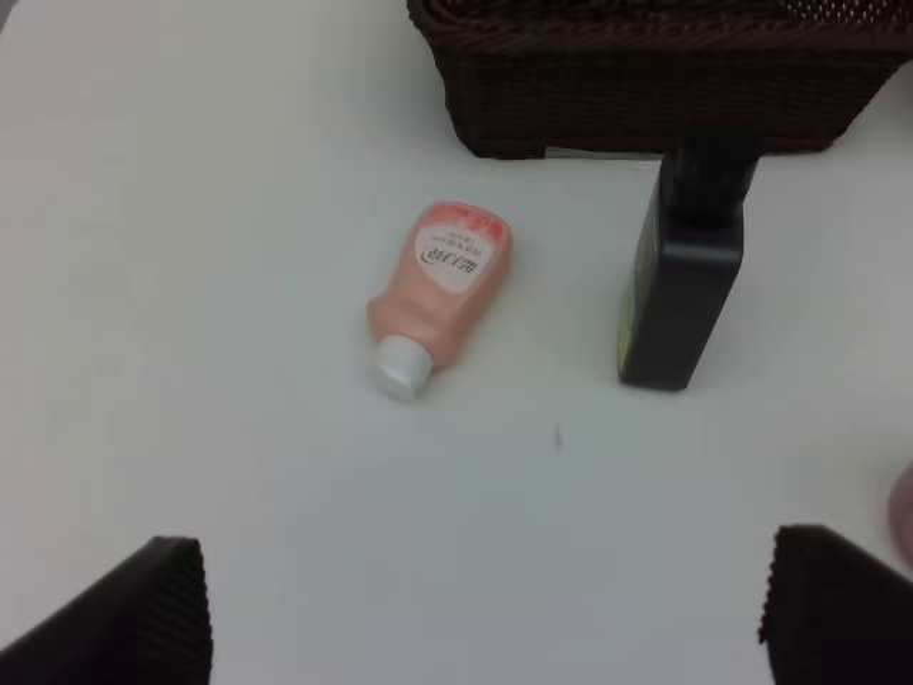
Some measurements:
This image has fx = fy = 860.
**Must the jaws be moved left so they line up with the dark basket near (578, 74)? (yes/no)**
no

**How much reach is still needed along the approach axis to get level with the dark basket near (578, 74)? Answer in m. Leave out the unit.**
0.39

